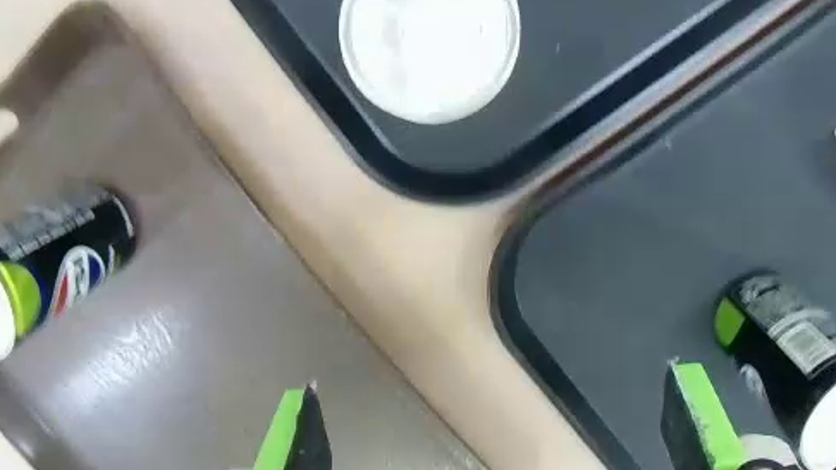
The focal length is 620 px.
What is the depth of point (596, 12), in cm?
27.8
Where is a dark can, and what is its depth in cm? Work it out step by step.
Position in the image: (429, 28)
Edge pixels: (341, 54), (518, 9)
Span in pixels = √((518 − 341)² + (54 − 9)²) = 183 px
Physical span ≈ 8.5 cm
Depth = focal length × physical span ÷ span in pixels = 620 × 8.5 ÷ 183 = 28.8 cm
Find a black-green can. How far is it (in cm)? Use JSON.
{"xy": [811, 369], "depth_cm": 21.9}
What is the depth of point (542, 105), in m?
0.290
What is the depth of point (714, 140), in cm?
29.2
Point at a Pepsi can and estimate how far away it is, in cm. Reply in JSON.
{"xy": [28, 269], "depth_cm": 21.2}
